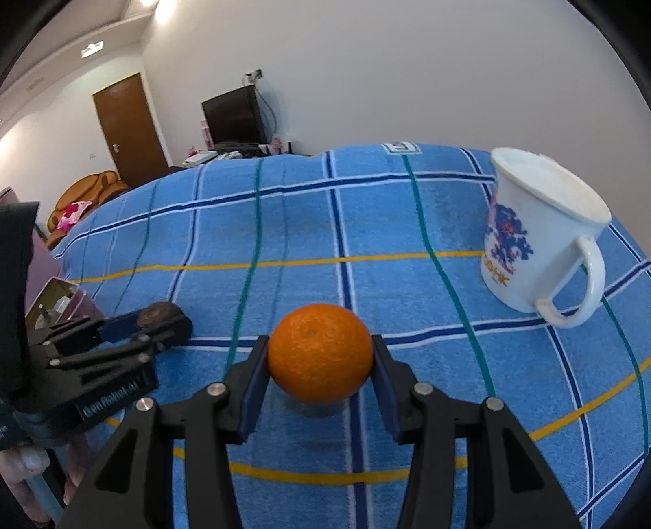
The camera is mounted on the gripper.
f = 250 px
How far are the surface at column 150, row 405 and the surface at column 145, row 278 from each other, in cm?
Roughly 20.6 cm in a straight line.
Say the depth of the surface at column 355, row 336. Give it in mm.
It's about 98 mm away.
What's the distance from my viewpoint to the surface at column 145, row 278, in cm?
21.7 cm.
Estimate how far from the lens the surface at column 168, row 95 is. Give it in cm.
It's roughly 215.8 cm from the lens.
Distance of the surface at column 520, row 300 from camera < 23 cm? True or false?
True.
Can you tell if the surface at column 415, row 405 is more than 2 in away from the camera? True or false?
True.
